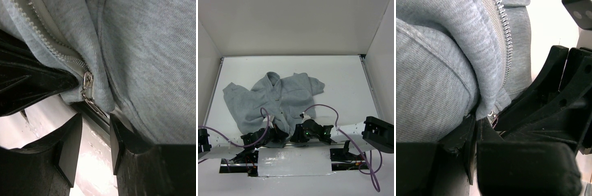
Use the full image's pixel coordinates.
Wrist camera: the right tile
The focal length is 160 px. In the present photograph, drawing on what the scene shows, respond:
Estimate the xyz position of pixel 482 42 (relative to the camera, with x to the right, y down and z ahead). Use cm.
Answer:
(-0.7, -3.2, 9.3)

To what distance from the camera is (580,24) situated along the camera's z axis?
0.577 ft

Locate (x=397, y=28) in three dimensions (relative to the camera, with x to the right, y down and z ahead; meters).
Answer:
(-0.042, -0.031, 0.068)

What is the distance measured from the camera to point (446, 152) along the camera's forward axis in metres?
0.040

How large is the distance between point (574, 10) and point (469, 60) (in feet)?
0.421

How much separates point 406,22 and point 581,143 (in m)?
0.168

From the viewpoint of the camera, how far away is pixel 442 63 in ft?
0.280

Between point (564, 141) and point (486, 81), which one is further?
point (564, 141)

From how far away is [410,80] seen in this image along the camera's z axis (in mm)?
75

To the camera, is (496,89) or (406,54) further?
(496,89)

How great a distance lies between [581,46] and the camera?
18.8 centimetres

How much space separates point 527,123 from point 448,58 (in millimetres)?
102

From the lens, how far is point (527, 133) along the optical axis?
158mm

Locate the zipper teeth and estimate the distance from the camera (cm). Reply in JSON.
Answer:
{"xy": [506, 37], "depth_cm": 13.2}

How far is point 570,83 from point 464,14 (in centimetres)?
10.7

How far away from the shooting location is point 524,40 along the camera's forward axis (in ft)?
0.659

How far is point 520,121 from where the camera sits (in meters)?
0.163
